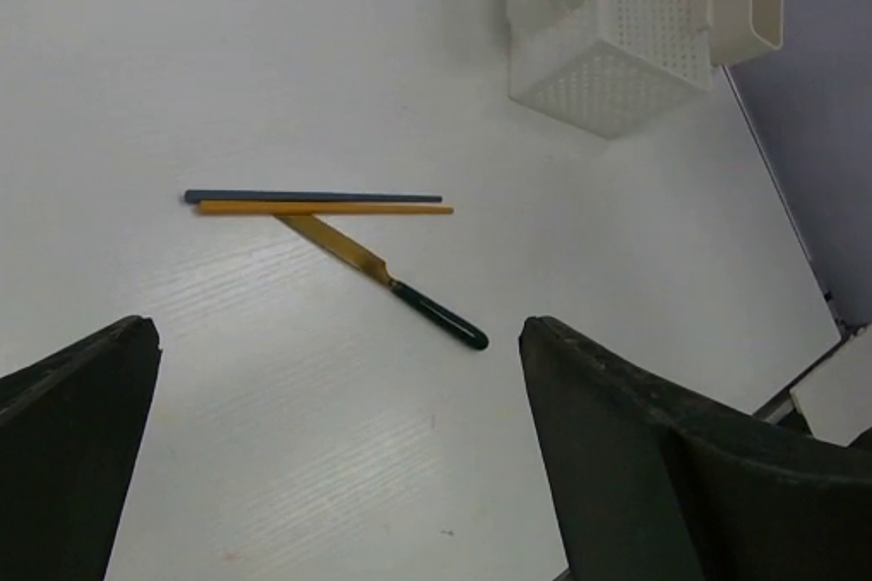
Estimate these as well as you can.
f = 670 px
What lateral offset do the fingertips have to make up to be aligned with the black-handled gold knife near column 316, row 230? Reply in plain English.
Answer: Best guess: 2.5 centimeters to the left.
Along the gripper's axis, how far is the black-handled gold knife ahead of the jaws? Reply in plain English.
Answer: About 20.5 centimeters along the axis.
